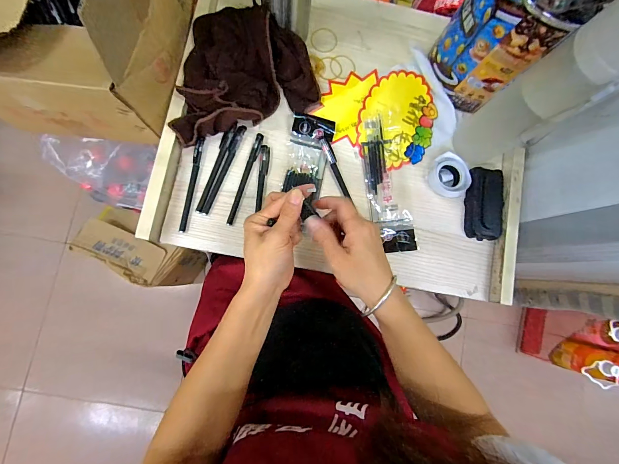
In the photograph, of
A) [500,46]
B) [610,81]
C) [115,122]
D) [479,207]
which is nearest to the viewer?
[610,81]

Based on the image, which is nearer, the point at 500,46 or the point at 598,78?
the point at 598,78

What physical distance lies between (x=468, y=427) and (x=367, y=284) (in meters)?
0.185

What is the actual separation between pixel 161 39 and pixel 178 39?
0.040 meters

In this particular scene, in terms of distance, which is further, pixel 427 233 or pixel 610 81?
pixel 427 233

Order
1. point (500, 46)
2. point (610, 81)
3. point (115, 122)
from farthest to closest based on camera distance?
point (115, 122)
point (500, 46)
point (610, 81)

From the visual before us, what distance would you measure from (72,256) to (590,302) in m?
1.451

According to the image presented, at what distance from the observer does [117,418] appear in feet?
3.211

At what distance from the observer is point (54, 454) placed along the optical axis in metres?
0.961

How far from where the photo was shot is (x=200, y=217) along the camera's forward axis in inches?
17.25

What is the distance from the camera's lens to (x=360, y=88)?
473 mm

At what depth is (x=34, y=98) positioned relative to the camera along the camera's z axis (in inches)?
13.99

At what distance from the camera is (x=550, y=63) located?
306 millimetres

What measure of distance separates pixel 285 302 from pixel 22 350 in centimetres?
104.5

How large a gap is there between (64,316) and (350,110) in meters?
1.166

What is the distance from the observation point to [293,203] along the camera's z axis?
1.097 ft

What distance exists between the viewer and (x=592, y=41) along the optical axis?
264mm

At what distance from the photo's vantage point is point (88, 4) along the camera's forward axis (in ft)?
0.793

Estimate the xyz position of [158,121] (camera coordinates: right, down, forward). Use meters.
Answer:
(-0.208, -0.153, 0.423)

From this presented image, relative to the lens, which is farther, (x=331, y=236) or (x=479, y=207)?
(x=479, y=207)

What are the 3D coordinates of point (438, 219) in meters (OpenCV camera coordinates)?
(0.197, -0.020, 0.467)

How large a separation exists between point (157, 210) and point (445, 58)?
45.3 centimetres

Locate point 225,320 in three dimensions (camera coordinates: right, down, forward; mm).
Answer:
(-91, 95, 330)
